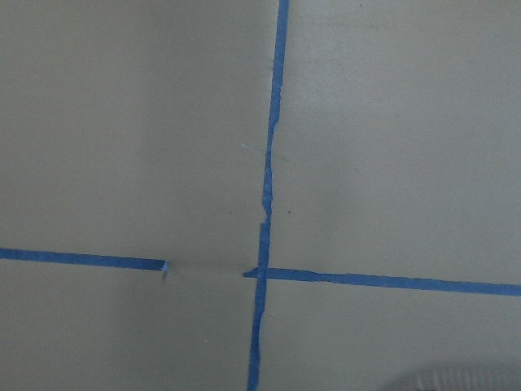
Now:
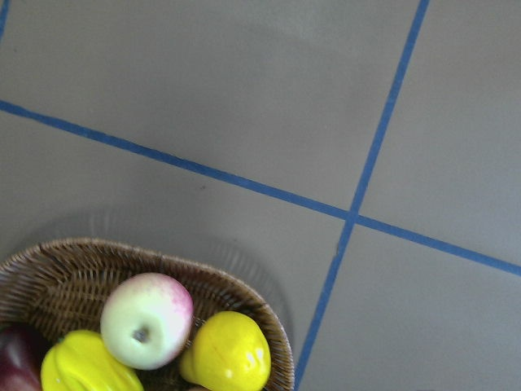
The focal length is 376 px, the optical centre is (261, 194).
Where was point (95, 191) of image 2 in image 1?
[418, 345]
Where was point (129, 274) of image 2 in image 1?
out of view
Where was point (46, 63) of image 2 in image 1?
[329, 218]
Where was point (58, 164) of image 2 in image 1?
[369, 325]
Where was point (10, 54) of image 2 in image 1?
[290, 218]
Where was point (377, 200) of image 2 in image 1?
out of view
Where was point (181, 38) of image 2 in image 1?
[460, 154]
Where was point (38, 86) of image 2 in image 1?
[326, 244]
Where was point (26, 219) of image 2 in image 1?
out of view
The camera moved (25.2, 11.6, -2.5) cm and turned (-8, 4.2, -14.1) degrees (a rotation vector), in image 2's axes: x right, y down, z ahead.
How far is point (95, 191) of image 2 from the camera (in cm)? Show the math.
Match in image 1: (418, 345)
Lens distortion: small
With the camera's turn undone = (418, 345) rotated by (8, -4.2, 14.1) degrees = (348, 312)
Parallax in x = 348 - 95 = 253 px
Pixels from centre = 348 - 261 = 87 px
Depth = (focal length * move right - pixels from centre * move ahead) / parallax = (376 * 25.2 - 87 * (-2.5)) / 253 = (9475.2 - (-217.5)) / 253 = 9692.7 / 253 = 38.3 cm
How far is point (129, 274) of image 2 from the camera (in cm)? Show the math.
Match in image 1: out of view, so can't triangulate
Depth by eye ~ 37.5 cm
